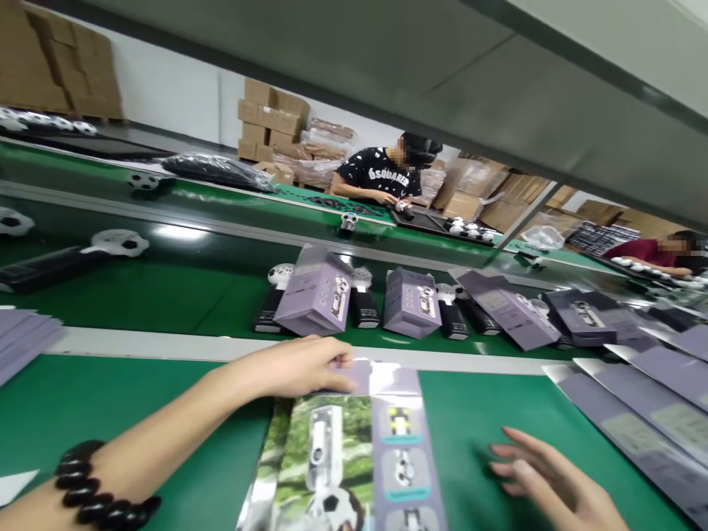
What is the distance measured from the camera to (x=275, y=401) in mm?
264

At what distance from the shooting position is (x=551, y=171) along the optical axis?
0.90 meters

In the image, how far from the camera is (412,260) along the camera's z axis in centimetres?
63.7

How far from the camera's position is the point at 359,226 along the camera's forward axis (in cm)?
122.1

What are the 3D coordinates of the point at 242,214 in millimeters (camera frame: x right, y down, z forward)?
(-440, -273, 963)

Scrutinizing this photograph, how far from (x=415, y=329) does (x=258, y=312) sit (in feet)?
0.85

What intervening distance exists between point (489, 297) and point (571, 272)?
1.08 meters

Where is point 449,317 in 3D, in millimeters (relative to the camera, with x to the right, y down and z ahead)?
(199, 141, 460)

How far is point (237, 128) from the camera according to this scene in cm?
488.8

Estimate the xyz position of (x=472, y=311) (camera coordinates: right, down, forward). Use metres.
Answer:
(0.263, 0.134, 0.489)

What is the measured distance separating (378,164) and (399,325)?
1.21 m

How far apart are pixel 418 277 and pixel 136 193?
881mm

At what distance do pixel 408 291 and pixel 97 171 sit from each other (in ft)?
3.74

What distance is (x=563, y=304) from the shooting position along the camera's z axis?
0.57 meters

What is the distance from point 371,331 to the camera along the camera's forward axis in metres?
0.41

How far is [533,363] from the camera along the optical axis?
40.3cm

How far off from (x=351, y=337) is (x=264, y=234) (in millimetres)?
417

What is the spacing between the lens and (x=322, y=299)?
33.1 centimetres
